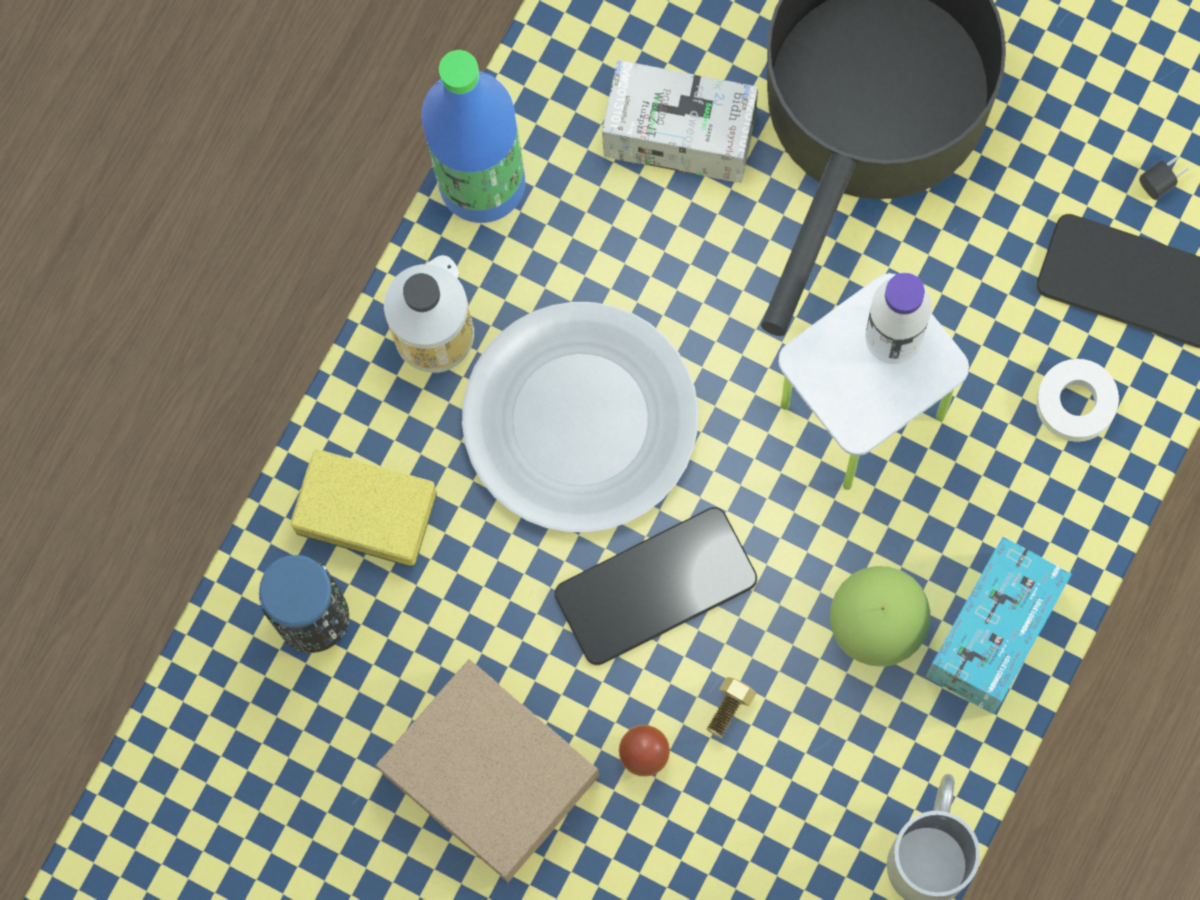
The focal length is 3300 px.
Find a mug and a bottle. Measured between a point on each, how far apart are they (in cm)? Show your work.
Mug: at (934, 852), depth ≈ 273.1 cm
Bottle: at (429, 318), depth ≈ 271.8 cm
Difference in the image plane ≈ 60.7 cm
Depth difference = 273.1 - 271.8 = 1.3 cm
Straight-line distance = √(difference in the image plane² + depth difference²) = √(60.7² + 1.3²) = 60.7 cm
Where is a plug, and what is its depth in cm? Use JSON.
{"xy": [1160, 179], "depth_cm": 282.6}
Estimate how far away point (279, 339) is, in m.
3.517
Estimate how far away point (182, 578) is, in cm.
346.5
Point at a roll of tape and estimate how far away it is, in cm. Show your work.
Pixel: (1084, 378)
Edges: (1048, 429), (1106, 371)
Size in the image = √((1106 - 1048)² + (429 - 371)²) = 82 px
Physical size ≈ 7.1 cm
Depth = focal length · physical size / size in the image = 3300 · 7.1 / 82 = 285.7 cm
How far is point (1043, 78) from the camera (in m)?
2.874
